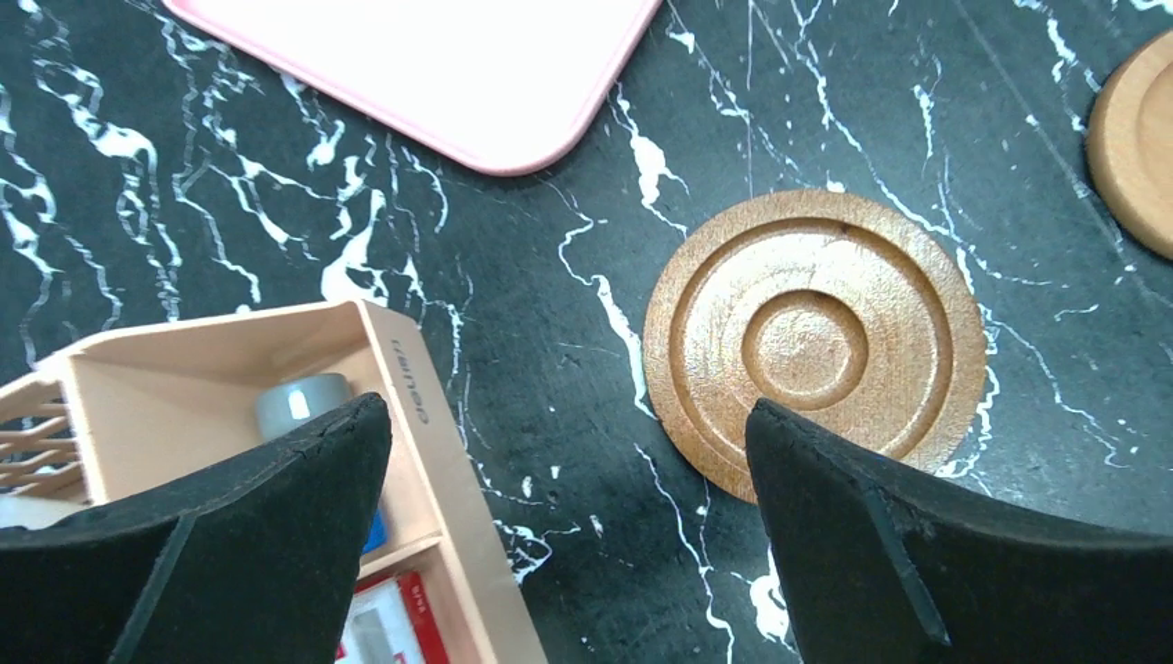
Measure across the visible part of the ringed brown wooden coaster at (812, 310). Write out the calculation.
True span ≈ 10.8 cm
Edge pixels: (645, 368), (976, 309)
Span in pixels = √((976 − 645)² + (368 − 309)²) = 336 px
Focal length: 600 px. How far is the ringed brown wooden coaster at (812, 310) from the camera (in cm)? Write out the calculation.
Depth = focal length × true span ÷ span in pixels = 600 × 10.8 ÷ 336 = 19.3 cm
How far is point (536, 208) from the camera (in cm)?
23.2
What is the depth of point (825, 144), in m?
0.217
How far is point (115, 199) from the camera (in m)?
0.265
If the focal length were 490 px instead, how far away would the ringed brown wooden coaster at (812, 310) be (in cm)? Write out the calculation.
Depth = focal length × true span ÷ span in pixels = 490 × 10.8 ÷ 336 = 15.8 cm
